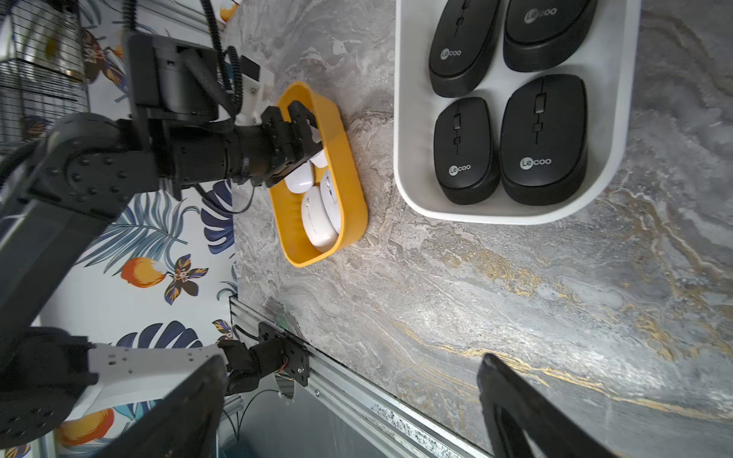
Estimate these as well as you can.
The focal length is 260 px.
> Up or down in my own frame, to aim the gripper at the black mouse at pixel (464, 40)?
up
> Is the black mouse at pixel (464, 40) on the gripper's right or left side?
right
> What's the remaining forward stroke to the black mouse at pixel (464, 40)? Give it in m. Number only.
0.222
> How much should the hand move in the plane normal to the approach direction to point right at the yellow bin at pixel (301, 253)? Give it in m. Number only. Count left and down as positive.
+0.092, +0.144
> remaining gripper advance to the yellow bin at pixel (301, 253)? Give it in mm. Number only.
298
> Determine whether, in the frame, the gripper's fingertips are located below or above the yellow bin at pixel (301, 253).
below
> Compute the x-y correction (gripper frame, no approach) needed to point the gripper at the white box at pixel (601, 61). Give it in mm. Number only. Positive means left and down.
-189, -104
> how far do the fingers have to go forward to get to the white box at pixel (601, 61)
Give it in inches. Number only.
6.6
